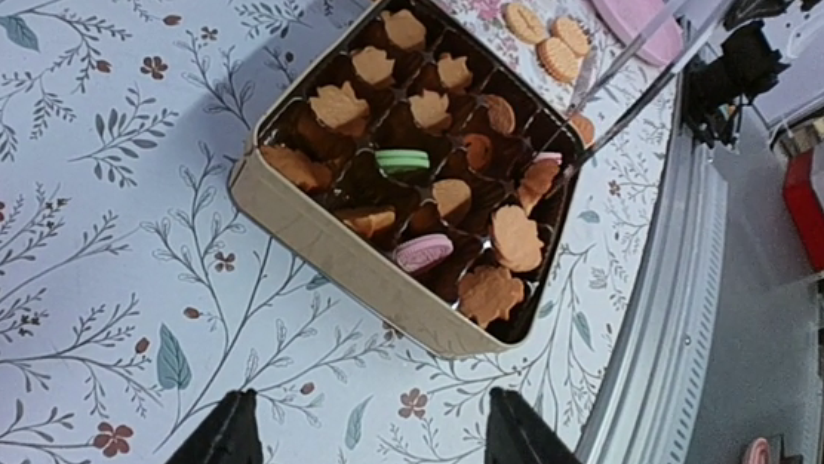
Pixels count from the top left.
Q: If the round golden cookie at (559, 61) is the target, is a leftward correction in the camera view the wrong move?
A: yes
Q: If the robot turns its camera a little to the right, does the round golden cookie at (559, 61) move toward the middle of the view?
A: yes
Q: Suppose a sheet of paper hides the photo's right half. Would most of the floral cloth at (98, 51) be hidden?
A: no
